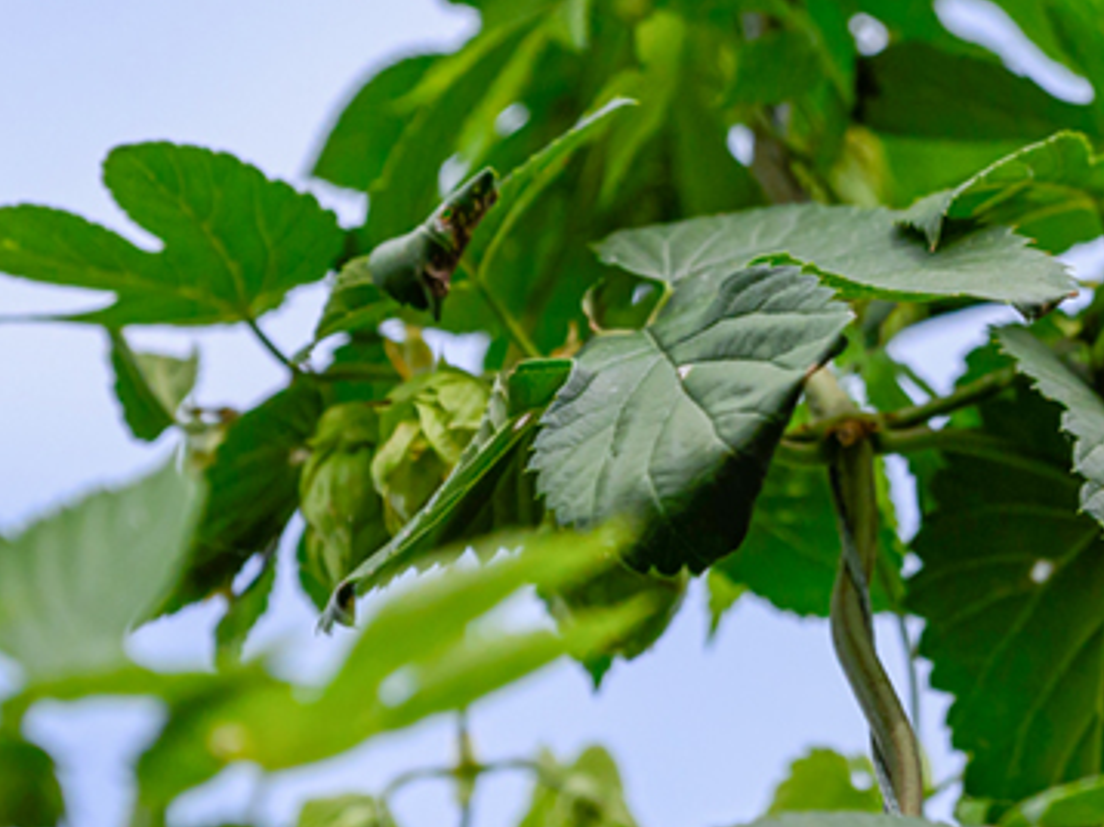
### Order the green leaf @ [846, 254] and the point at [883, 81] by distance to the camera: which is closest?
the green leaf @ [846, 254]

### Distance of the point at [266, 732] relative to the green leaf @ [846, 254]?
Around 5.7 inches.

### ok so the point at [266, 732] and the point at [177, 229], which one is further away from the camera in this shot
Farther: the point at [177, 229]

